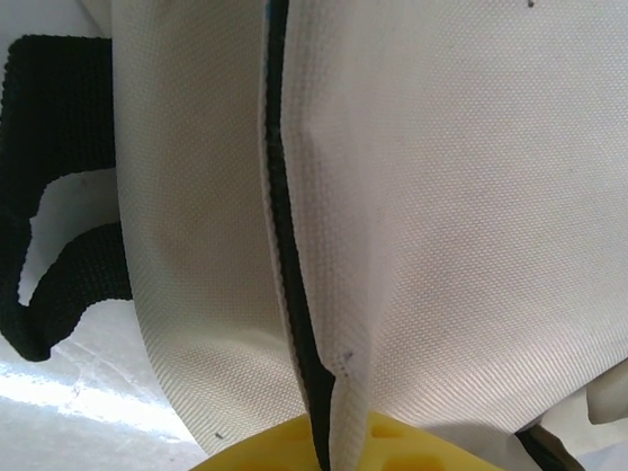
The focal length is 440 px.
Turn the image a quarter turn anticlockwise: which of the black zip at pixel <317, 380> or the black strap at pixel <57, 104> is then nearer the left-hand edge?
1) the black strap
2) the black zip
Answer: 1
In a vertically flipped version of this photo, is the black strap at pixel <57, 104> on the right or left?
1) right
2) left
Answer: 2
